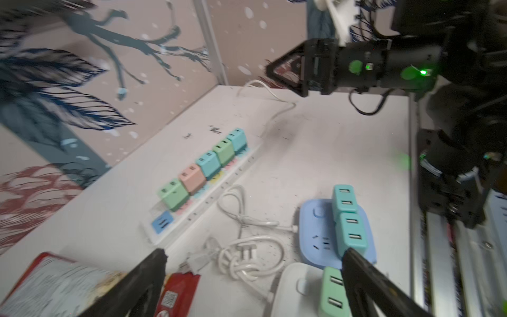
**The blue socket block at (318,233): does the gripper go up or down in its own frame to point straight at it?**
down

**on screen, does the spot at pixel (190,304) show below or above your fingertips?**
below

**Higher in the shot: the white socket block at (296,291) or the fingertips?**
the fingertips

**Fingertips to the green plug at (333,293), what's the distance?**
140 mm

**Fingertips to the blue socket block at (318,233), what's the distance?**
201 mm

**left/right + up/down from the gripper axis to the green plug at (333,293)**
right: 82 mm / down: 108 mm

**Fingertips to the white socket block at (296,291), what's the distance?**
181 mm

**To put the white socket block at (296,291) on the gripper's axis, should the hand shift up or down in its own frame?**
down

